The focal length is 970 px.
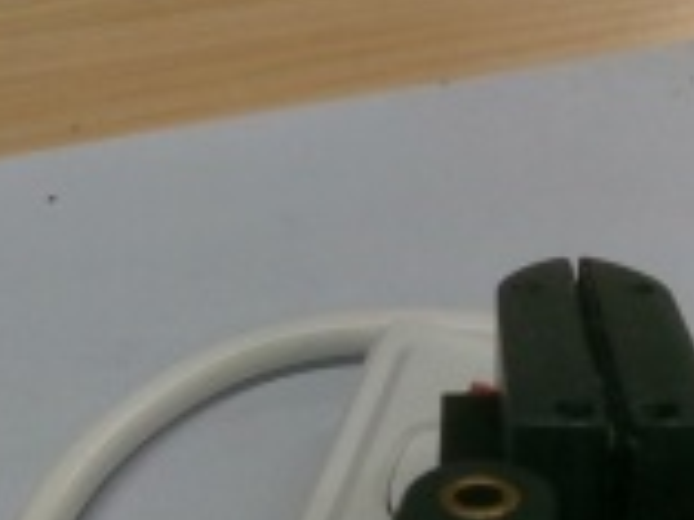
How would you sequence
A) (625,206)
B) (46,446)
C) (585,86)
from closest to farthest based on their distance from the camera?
(46,446)
(625,206)
(585,86)

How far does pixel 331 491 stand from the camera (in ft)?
0.401

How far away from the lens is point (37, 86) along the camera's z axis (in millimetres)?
251

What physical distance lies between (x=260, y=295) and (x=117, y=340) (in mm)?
25

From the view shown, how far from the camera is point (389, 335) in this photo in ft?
0.446

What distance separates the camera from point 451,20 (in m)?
0.258

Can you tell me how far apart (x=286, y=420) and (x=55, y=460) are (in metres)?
0.036

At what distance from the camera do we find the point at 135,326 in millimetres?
173

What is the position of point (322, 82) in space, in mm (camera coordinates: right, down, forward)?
(-5, -44, 246)

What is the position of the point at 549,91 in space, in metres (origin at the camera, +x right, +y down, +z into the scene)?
(0.044, -0.036, 0.205)

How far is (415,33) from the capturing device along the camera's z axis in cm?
25.6

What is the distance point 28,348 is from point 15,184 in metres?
0.041

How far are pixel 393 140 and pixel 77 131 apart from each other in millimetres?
84

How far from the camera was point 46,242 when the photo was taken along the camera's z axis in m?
0.187

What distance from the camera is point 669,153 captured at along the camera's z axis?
19.1 centimetres

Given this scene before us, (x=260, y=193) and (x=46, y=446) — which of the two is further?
(x=260, y=193)

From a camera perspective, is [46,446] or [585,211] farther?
[585,211]

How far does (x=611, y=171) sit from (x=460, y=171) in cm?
3.0

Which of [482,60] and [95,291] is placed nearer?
[95,291]

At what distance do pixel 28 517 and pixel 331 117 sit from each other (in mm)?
99

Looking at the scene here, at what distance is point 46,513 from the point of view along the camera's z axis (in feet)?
0.471

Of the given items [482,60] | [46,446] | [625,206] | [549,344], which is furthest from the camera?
[482,60]

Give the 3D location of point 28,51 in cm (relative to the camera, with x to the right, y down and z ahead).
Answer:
(-7.9, -5.3, 26.0)
